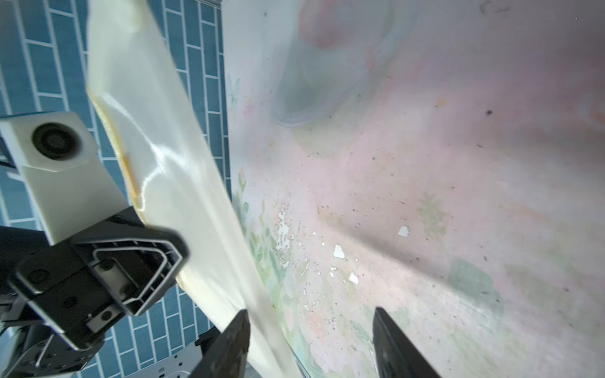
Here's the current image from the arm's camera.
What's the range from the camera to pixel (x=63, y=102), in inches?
18 inches

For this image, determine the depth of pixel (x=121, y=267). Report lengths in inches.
5 inches

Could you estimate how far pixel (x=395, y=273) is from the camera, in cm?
21 centimetres

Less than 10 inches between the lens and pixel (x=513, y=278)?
Yes

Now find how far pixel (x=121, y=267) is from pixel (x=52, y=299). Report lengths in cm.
3 centimetres

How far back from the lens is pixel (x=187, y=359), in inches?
15 inches

